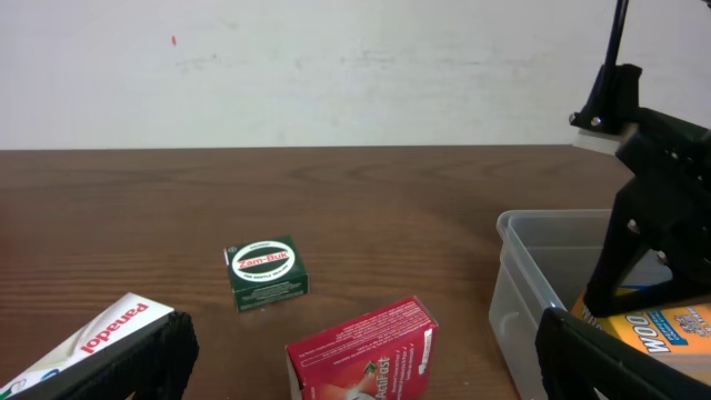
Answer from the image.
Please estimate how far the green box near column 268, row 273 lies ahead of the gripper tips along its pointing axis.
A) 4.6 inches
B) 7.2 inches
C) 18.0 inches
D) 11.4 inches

B

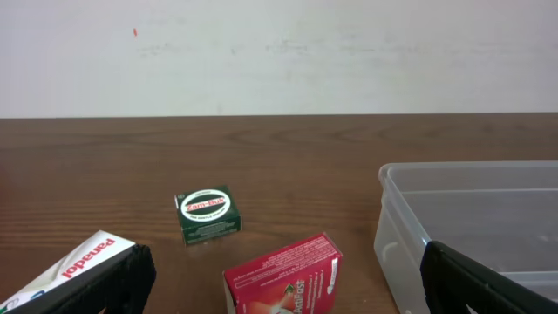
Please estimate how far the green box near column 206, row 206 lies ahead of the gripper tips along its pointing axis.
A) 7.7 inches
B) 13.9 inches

A

